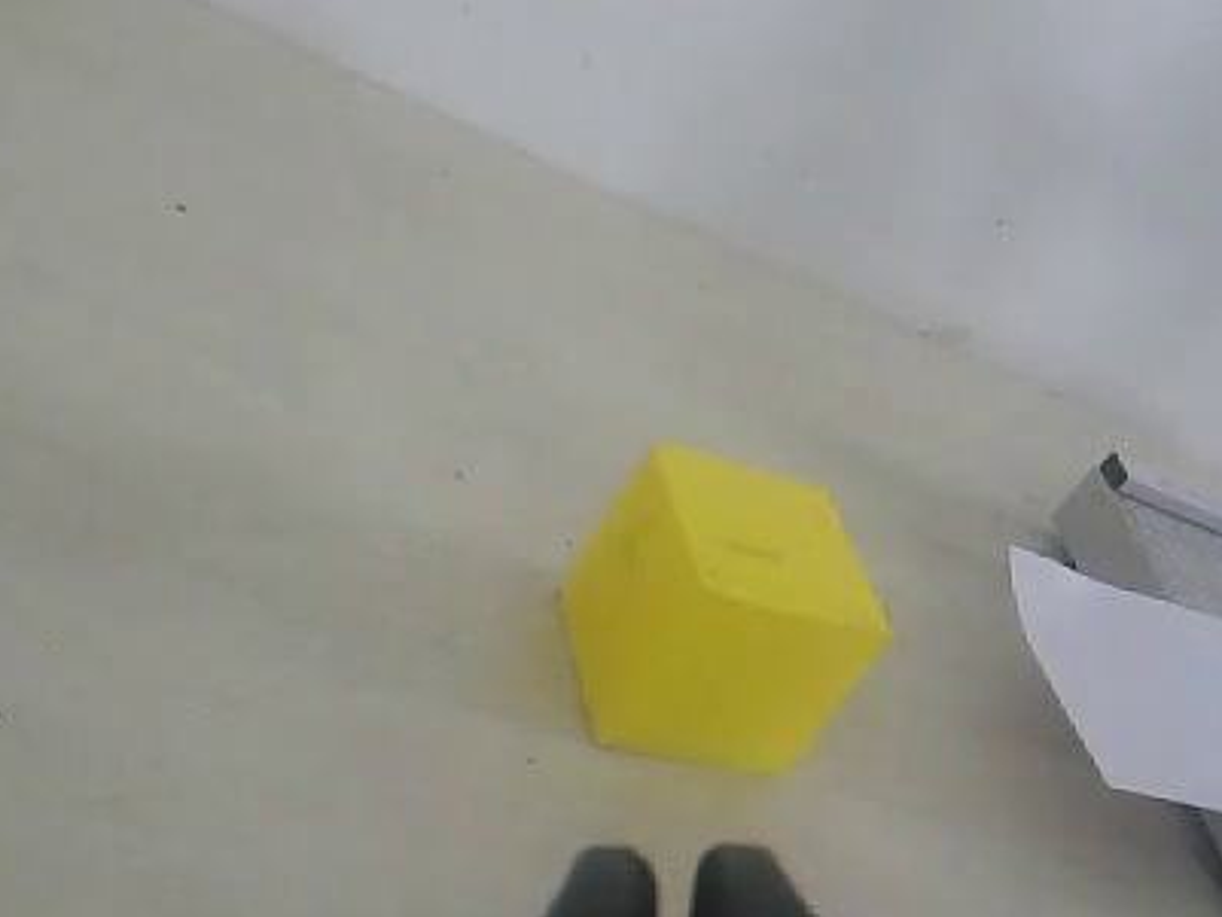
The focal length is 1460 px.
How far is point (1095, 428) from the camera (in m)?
0.75
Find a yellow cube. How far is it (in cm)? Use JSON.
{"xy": [720, 610], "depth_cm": 36.5}
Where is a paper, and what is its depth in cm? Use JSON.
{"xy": [1196, 708], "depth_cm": 50.0}
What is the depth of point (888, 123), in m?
0.66
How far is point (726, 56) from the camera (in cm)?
63.4
